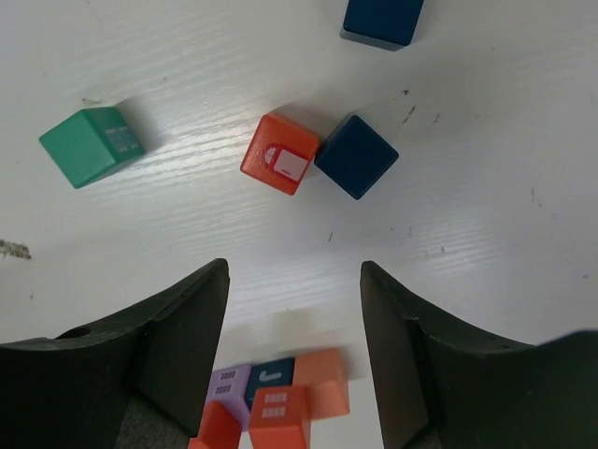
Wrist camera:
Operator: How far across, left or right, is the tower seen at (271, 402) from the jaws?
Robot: 1.5 centimetres to the left
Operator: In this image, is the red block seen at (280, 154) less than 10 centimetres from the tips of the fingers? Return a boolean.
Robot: true
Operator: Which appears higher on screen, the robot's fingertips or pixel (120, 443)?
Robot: the robot's fingertips
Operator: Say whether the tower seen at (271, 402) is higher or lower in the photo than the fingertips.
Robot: lower
